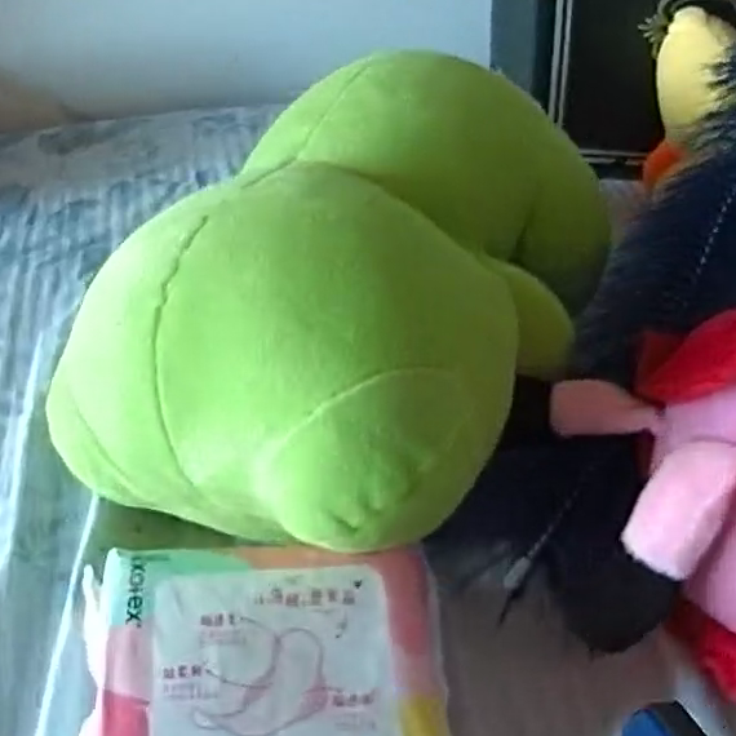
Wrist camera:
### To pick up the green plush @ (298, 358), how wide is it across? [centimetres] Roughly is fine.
10

